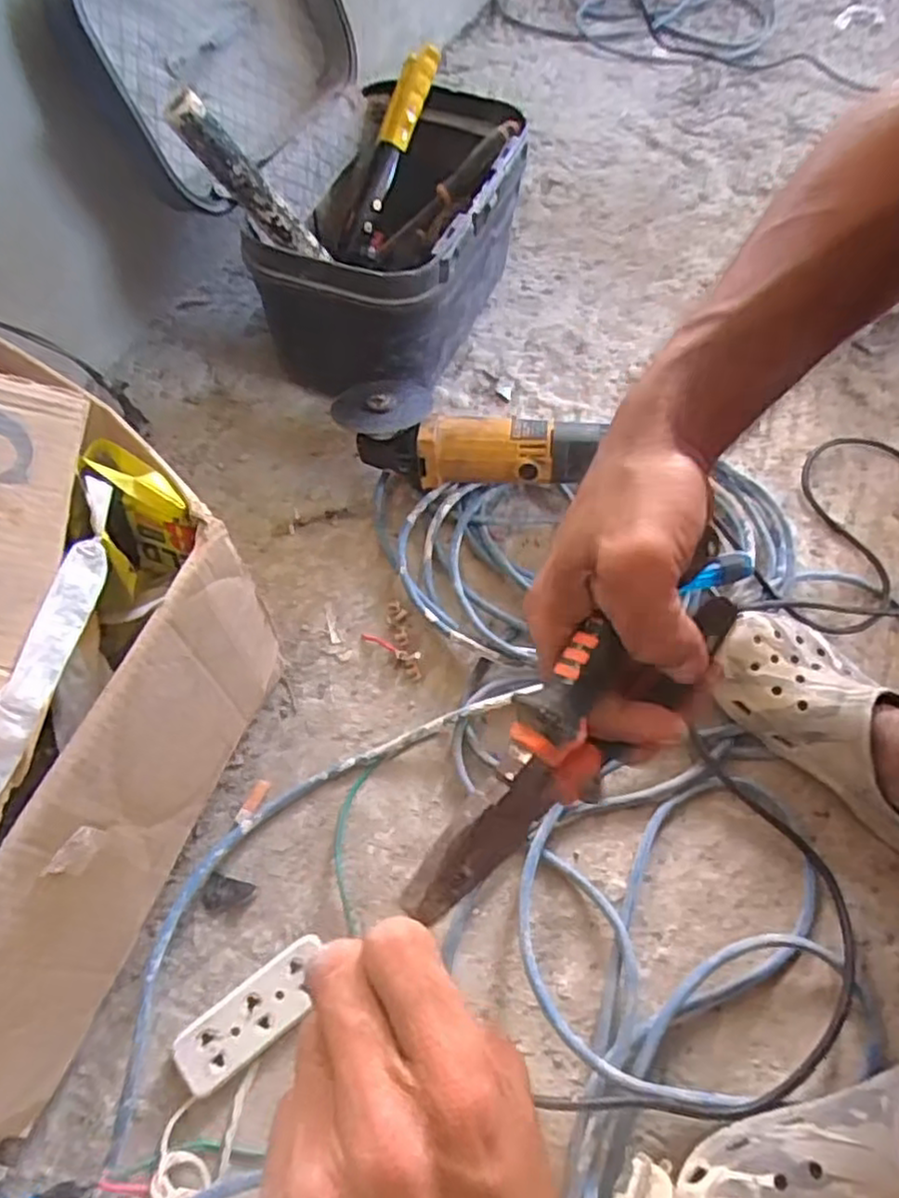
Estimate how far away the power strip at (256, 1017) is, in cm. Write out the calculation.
Edges: (173, 1061), (322, 942)
Actual span ≈ 12.9 cm
Span in pixels = √((322 − 173)² + (1061 − 942)²) = 191 px
Focal length ≈ 700 px
Depth = focal length × actual span ÷ span in pixels = 700 × 12.9 ÷ 191 = 47.3 cm
